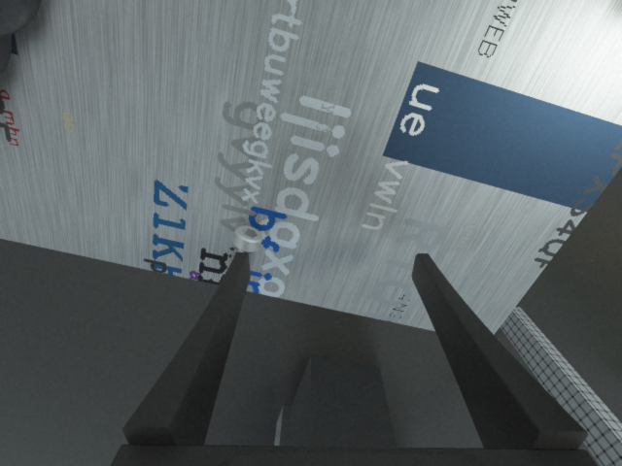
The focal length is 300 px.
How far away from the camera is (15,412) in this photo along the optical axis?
1647 millimetres

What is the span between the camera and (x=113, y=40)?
5.12 inches

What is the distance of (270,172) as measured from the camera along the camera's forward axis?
15.6 centimetres

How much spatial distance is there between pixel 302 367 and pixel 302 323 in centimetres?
28.2

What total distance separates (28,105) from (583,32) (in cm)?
24.9

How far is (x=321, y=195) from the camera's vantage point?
162mm

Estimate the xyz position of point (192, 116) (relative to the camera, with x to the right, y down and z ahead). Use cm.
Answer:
(-5.6, -5.6, 14.4)

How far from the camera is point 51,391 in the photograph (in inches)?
61.42

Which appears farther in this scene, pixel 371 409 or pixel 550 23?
pixel 371 409

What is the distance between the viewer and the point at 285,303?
126.3cm

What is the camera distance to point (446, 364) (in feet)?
4.670

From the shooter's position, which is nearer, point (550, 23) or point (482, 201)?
point (550, 23)

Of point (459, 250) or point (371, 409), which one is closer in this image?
point (459, 250)

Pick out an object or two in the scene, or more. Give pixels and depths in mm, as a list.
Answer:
- bolt (246, 241): 158 mm

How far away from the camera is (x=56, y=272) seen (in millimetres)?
1204

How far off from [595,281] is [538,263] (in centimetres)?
141.6

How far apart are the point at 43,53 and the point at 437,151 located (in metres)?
0.185

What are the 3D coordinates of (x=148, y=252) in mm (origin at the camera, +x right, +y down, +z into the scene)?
(-97, 12, 180)
